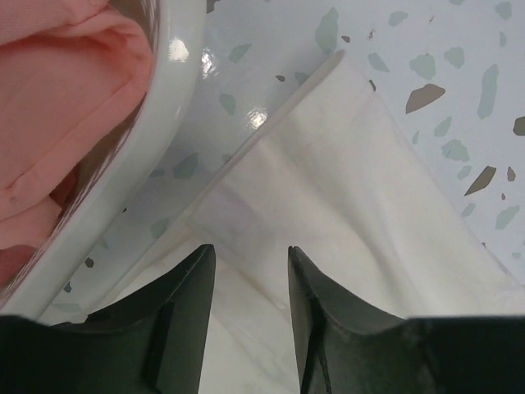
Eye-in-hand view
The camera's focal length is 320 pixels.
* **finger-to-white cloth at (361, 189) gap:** 3.2 inches.
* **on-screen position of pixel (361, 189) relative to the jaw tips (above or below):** Above.
